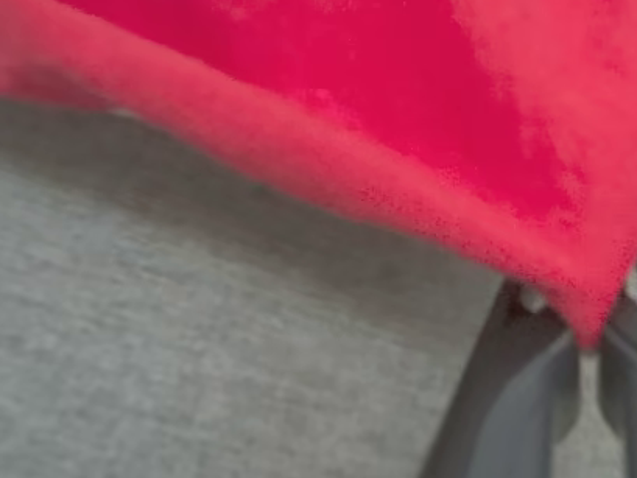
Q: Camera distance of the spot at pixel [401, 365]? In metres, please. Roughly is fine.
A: It's roughly 0.12 metres from the lens.
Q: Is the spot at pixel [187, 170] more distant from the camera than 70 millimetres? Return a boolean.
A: True
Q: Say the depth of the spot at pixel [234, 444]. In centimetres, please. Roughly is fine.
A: Somewhere near 11 centimetres.
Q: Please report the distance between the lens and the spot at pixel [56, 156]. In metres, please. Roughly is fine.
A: It's about 0.13 metres away.
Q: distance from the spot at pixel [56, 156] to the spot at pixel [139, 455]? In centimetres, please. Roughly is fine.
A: They're about 5 centimetres apart.
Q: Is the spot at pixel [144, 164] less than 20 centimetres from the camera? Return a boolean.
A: True
